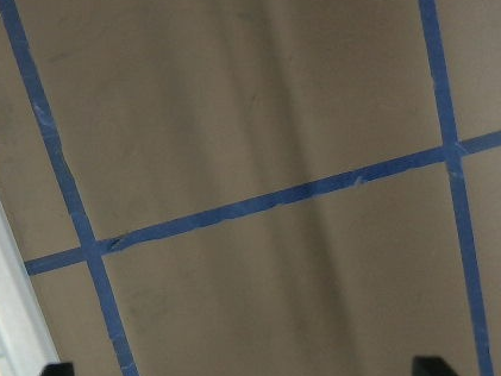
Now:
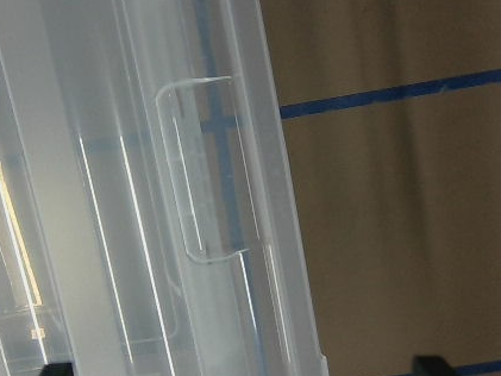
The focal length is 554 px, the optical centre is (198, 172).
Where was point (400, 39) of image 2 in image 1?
[300, 128]
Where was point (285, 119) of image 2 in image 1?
[171, 236]
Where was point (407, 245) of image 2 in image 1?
[334, 362]
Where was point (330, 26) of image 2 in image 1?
[213, 121]
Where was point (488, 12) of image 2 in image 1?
[403, 86]
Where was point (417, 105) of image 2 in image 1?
[328, 203]
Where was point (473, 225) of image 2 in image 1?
[407, 330]
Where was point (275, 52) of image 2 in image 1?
[149, 159]
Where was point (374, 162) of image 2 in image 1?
[285, 274]
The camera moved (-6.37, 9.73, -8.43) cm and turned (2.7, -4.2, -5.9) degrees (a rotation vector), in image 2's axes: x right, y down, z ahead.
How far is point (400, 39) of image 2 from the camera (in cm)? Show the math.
In image 1: (300, 128)
Lens distortion: small
Corrected for the turn = (300, 128) rotated by (-2.7, 4.2, 5.9) degrees = (345, 167)
Shift in y = 167 - 39 = 128 px
Pixels from centre = 167 - 172 = -5 px
Depth = (focal length * move down - pixels from centre * move ahead) / shift = (554 * 9.73 - (-5) * (-8.43)) / 128 = (5390.42 - 42.15) / 128 = 5348.27 / 128 = 41.8 cm
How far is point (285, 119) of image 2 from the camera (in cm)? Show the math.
In image 1: (171, 236)
Lens distortion: small
Corrected for the turn = (171, 236) rotated by (-2.7, 4.2, 5.9) degrees = (204, 261)
Shift in y = 261 - 119 = 142 px
Pixels from centre = 261 - 172 = 89 px
Depth = (focal length * move down - pixels from centre * move ahead) / shift = (554 * 9.73 - 89 * (-8.43)) / 142 = (5390.42 - (-750.27)) / 142 = 6140.69 / 142 = 43.2 cm
